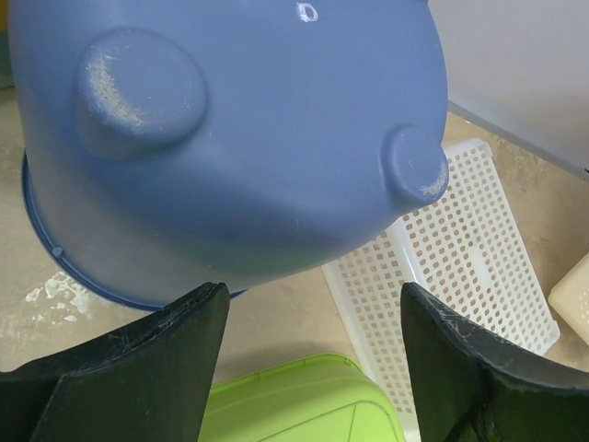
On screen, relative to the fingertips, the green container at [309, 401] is lower.
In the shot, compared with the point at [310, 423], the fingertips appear higher.
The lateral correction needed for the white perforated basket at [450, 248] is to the right.
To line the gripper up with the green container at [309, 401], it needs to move 1.3 cm to the left.
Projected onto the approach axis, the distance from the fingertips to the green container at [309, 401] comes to 3.2 cm.
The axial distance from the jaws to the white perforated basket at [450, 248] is 18.3 cm.
